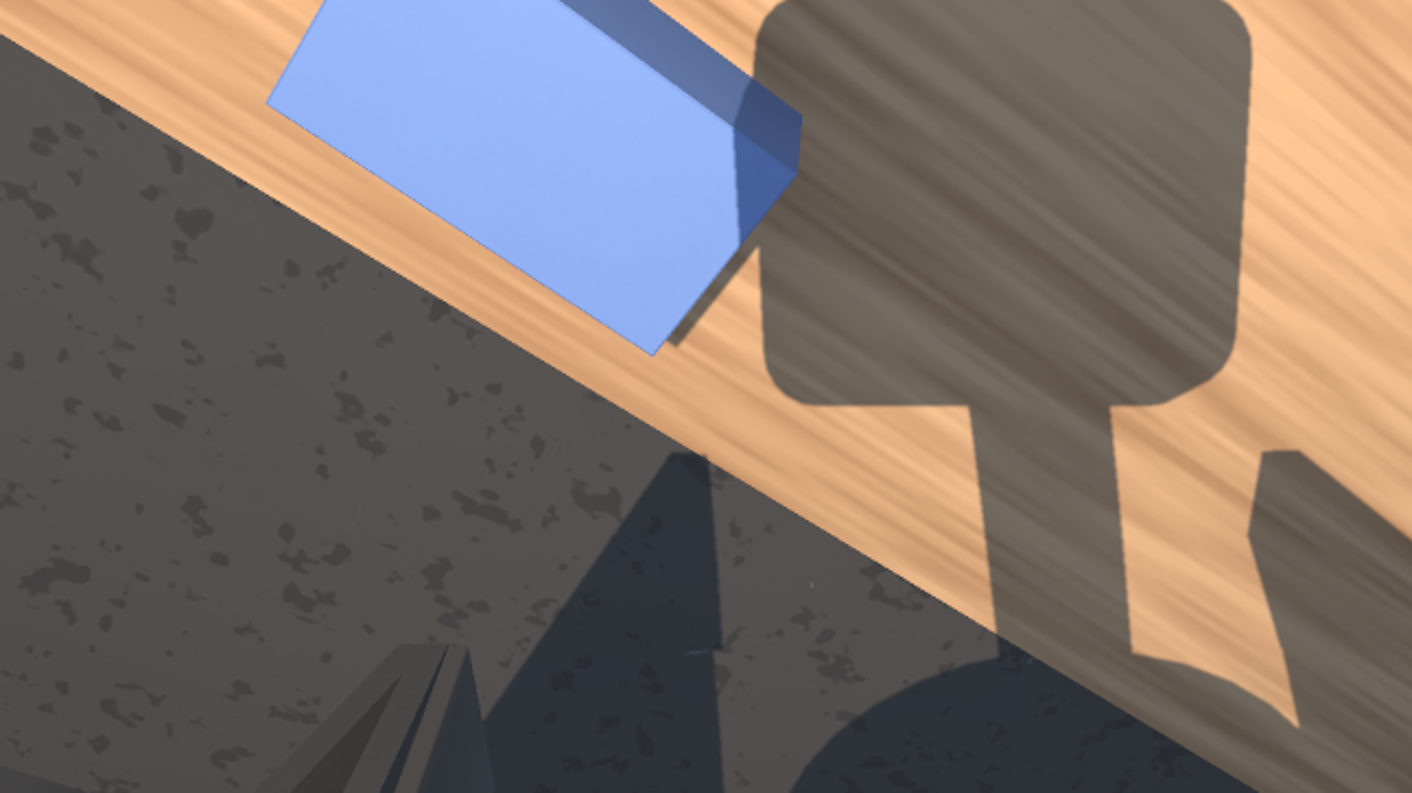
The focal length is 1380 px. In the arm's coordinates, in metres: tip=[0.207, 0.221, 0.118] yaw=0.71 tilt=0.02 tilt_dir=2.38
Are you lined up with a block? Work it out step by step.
Block: at (543, 110)
Where the gripper would land: (907, 119)
Gap right in the image ~ -0.059 m
Gap up in the image ~ 0.013 m
Image right, in the arm's axes = (cos(yaw), sin(yaw)) = (cos(0.71), sin(0.71)) = (0.758, 0.652)
Image up, in the arm's axes = (-sin(yaw), cos(yaw)) = (-0.652, 0.758)
Move = gap right * image right + gap up * image up = -0.059 * (0.758, 0.652) + 0.013 * (-0.652, 0.758) = (-0.053, -0.029) m
Target = tip + move = (0.207, 0.221) + (-0.053, -0.029) = (0.154, 0.192) m
Distance to move = sqrt((-0.053)**2 + (-0.029)**2) = 0.060 m
Lined up (within 0.02 m)? 0.060 >= 0.02, so no
